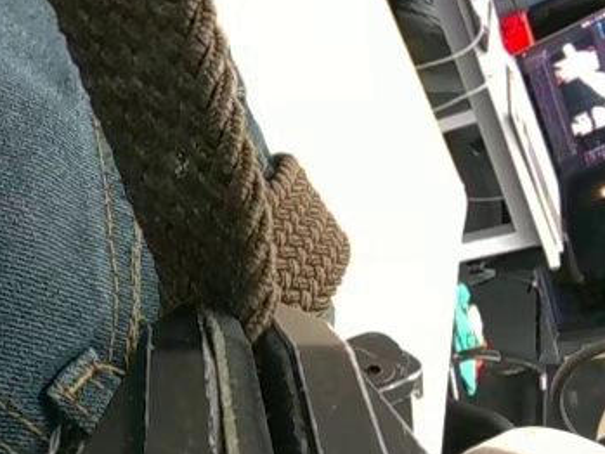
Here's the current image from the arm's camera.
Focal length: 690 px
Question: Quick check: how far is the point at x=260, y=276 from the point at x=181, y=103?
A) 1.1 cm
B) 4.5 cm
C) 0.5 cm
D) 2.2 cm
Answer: D

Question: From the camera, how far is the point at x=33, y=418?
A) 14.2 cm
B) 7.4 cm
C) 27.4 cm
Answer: A

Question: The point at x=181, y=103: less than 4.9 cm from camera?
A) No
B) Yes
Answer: A

